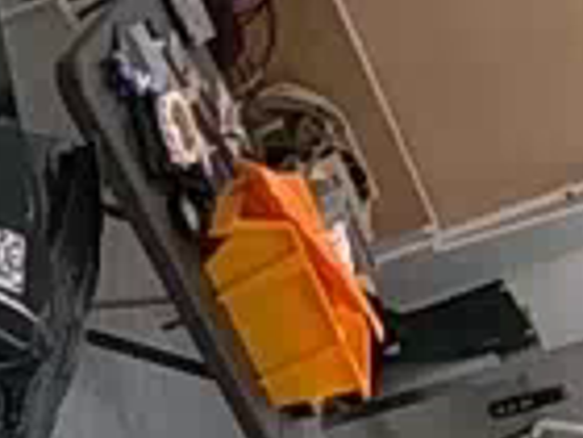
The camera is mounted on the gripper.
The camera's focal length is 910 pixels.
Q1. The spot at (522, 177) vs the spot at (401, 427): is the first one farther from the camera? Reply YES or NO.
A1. NO

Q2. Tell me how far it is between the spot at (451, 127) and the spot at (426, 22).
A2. I get 0.43 m.

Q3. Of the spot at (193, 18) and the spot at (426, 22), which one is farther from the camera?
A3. The spot at (426, 22).

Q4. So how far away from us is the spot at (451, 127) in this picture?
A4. Close to 3.75 m.

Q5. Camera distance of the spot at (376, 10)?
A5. 3.57 m, roughly.

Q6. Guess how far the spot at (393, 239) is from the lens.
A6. Approximately 3.93 m.

